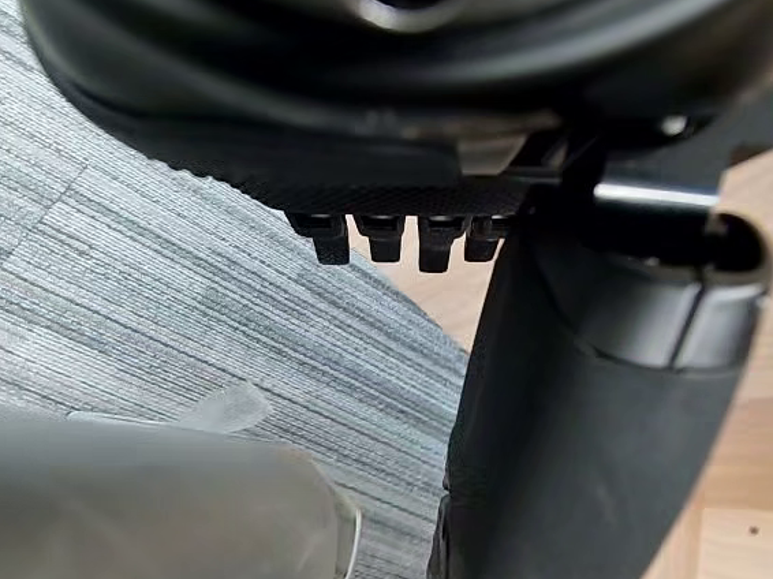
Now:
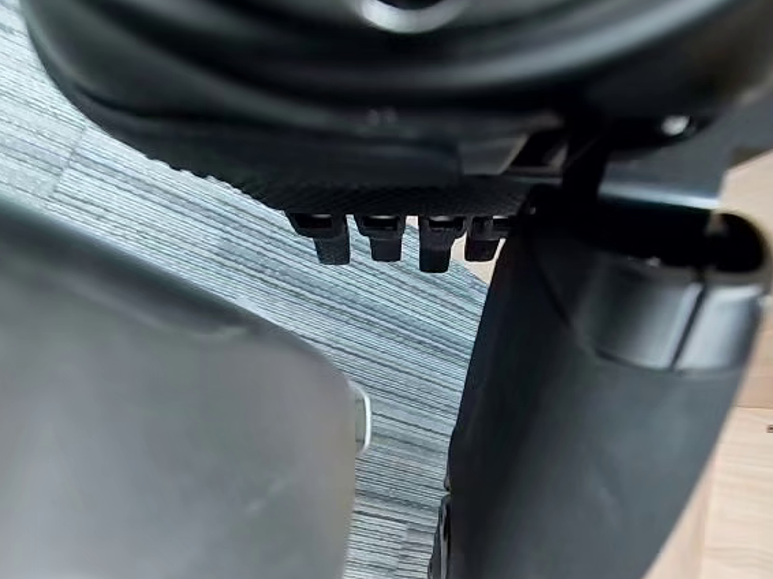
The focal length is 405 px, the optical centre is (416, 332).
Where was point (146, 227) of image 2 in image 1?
[131, 268]
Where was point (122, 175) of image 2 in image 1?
[115, 215]
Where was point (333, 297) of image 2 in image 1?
[317, 357]
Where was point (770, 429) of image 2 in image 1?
[753, 531]
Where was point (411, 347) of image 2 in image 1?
[393, 416]
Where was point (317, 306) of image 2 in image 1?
[299, 365]
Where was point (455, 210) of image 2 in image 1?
on the gripper
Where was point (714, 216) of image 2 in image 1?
on the gripper
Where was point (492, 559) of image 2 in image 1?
on the gripper
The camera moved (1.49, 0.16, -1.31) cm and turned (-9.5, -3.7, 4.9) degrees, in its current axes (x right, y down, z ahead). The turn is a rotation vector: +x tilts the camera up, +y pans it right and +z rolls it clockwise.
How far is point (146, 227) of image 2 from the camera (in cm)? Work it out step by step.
Same point in image 1: (131, 268)
Lens distortion: small
Corrected for the turn = (131, 268) rotated by (9.5, 3.7, -4.9) degrees = (152, 225)
Parallax in x = 152 - 146 = 6 px, too small to triangulate
Depth ≈ 42.4 cm
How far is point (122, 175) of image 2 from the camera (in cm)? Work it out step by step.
Same point in image 1: (115, 215)
Lens distortion: small
Corrected for the turn = (115, 215) rotated by (9.5, 3.7, -4.9) degrees = (126, 172)
Parallax in x = 126 - 122 = 4 px, too small to triangulate
Depth ≈ 41.7 cm
